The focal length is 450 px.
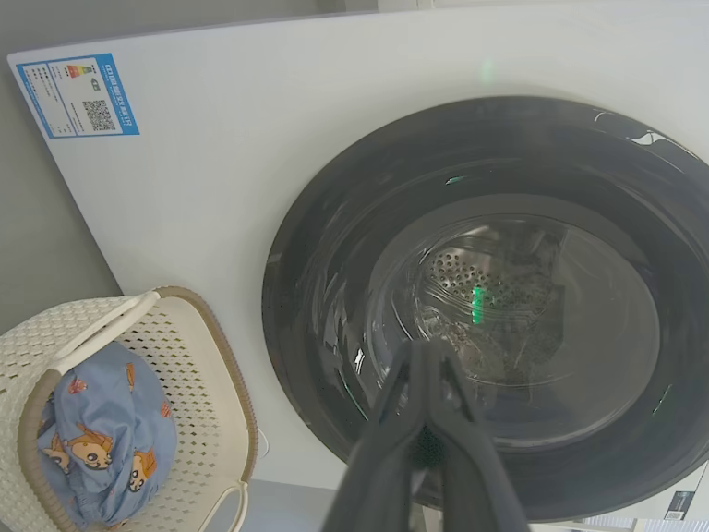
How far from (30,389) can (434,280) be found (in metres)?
0.335

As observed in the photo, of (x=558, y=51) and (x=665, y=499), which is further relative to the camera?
(x=665, y=499)

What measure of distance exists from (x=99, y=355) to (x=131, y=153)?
19.4cm

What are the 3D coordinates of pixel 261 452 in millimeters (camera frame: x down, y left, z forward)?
(254, 124, 652)

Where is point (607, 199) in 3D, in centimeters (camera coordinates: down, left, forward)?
(-5.1, -19.0, 32.0)

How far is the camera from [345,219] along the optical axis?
38.3cm

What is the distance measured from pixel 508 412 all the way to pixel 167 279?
39.8 centimetres

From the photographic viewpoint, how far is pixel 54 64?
0.427 meters

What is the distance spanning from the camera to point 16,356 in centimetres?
40.6

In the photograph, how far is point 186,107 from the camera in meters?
0.404

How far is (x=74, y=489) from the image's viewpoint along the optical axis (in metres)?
0.455

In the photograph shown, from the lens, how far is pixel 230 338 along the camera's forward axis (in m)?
0.546

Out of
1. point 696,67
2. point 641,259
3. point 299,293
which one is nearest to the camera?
point 696,67

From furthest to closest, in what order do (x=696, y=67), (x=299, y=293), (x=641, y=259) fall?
(x=299, y=293), (x=641, y=259), (x=696, y=67)

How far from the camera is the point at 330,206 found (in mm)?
378

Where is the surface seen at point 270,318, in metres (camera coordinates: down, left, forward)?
(0.049, 0.077, 0.455)

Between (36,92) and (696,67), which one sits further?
(36,92)

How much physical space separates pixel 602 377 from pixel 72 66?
0.560 metres

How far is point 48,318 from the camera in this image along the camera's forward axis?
45.3cm

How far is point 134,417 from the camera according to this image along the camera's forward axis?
1.603 feet

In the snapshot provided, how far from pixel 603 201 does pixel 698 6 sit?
0.138m

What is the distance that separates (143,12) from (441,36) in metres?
0.451

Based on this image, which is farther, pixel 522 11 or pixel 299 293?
pixel 299 293
